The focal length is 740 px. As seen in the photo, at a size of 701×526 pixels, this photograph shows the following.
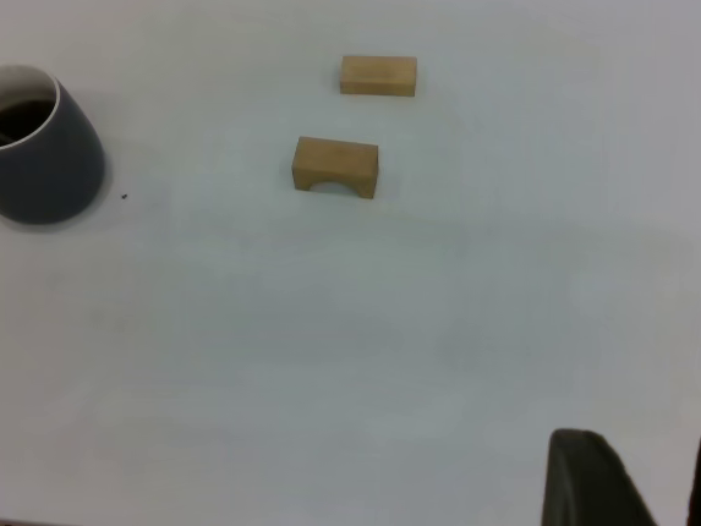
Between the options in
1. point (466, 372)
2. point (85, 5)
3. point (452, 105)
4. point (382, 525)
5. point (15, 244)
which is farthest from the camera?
point (85, 5)

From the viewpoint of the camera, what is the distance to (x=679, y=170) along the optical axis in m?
0.566

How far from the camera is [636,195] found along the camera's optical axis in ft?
1.820

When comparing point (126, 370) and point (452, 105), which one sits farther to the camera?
point (452, 105)

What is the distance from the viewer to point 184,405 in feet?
1.579

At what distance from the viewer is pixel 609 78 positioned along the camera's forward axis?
24.09 inches

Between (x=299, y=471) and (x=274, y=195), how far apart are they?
21.0 centimetres

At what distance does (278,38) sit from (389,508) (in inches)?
15.85

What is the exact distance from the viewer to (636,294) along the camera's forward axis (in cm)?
51.4

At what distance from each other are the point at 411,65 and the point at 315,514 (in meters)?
0.360

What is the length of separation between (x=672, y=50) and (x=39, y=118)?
50.4 cm

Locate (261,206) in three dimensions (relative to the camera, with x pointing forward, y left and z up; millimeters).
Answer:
(558, 67, 43)

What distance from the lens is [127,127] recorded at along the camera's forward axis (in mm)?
598

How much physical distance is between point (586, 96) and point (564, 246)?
0.145 meters

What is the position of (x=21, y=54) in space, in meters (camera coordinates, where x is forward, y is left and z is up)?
(0.639, 0.278, 0.177)

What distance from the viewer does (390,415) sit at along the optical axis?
47.5cm

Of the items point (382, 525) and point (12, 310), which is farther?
point (12, 310)

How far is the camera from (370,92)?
60.9cm

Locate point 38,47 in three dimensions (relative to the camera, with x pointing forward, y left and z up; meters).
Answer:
(0.644, 0.266, 0.184)

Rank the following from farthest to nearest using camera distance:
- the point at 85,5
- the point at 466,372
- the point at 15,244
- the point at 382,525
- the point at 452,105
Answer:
the point at 85,5 > the point at 452,105 > the point at 15,244 > the point at 466,372 > the point at 382,525

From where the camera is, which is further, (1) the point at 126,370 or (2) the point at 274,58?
(2) the point at 274,58

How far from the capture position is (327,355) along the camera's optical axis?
496mm
